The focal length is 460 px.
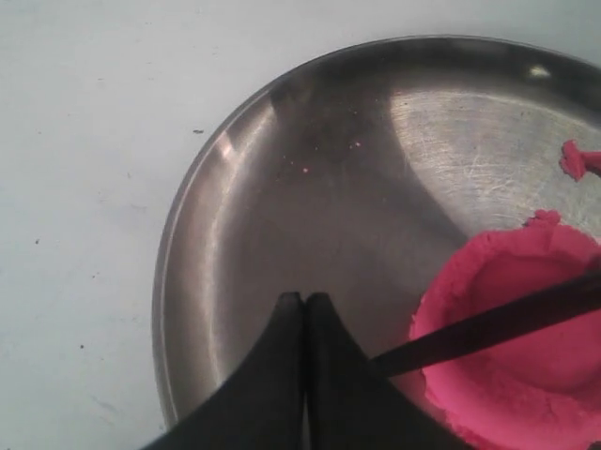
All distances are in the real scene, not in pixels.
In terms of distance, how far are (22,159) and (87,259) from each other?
0.204 ft

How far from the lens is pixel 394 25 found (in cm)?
27.0

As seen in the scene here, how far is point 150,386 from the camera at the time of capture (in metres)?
0.15

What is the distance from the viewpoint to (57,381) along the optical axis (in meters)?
0.15

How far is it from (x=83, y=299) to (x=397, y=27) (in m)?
0.22

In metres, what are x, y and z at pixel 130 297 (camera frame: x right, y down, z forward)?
(-0.059, 0.033, 0.164)

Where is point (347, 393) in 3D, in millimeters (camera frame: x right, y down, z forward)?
(8, 30, 73)

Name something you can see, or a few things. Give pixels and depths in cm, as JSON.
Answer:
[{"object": "dough", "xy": [511, 376], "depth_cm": 12.8}]

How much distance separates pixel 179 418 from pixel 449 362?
0.08 m

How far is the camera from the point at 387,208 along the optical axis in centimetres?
19.3

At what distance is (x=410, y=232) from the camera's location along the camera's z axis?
18.7cm

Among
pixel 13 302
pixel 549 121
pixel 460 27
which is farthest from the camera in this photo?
pixel 460 27

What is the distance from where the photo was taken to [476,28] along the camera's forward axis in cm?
27.3

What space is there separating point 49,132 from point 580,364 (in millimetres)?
219

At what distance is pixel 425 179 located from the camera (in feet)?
0.67

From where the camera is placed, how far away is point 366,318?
0.16m

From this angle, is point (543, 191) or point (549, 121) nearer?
point (543, 191)

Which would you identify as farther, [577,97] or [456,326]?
[577,97]
